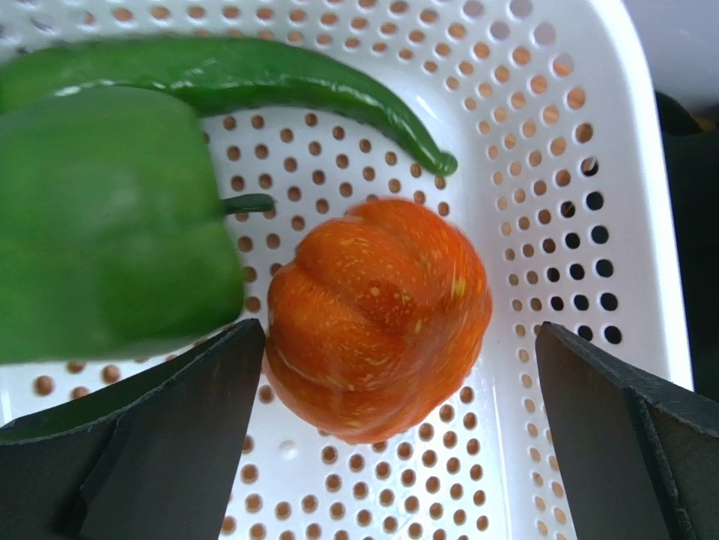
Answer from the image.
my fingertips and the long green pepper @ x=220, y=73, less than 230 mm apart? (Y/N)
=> Y
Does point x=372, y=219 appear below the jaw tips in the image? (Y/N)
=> N.
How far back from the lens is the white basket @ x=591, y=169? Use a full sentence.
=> In this image, the depth of the white basket @ x=591, y=169 is roughly 163 mm.
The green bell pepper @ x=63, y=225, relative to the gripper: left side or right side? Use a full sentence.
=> The green bell pepper @ x=63, y=225 lies to the gripper's left.
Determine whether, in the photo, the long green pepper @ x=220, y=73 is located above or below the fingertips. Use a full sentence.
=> In the photo, the long green pepper @ x=220, y=73 is above the fingertips.
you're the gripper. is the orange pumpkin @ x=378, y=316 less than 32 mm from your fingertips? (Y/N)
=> Y
